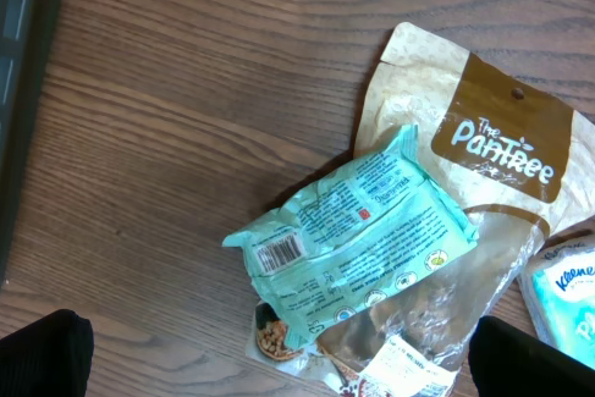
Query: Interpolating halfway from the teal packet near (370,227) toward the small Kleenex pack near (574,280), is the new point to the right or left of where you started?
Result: right
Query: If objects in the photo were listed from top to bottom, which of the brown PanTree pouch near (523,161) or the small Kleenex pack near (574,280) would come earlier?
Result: the brown PanTree pouch
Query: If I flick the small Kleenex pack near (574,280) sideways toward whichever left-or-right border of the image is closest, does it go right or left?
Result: right
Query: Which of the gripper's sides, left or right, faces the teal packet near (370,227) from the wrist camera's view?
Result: right
